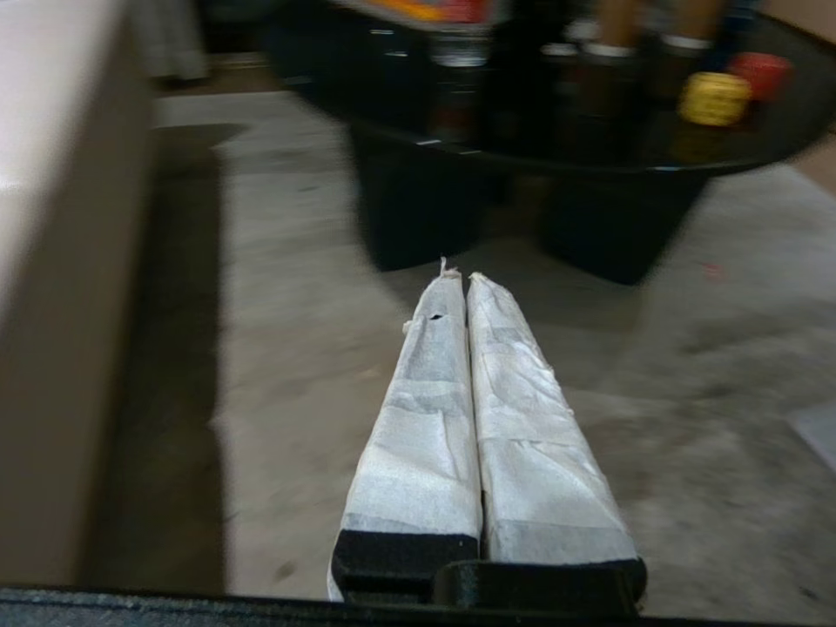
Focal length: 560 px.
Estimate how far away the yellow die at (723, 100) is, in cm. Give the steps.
True size ≈ 7.9 cm
Edge pixels: (682, 94), (747, 104)
Size in pixels = √((747 - 682)² + (104 - 94)²) = 66 px
Depth = focal length · true size / size in pixels = 560 · 7.9 / 66 = 67.0 cm
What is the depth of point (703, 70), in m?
0.87
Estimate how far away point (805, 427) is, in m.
0.91
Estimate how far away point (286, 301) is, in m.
1.09
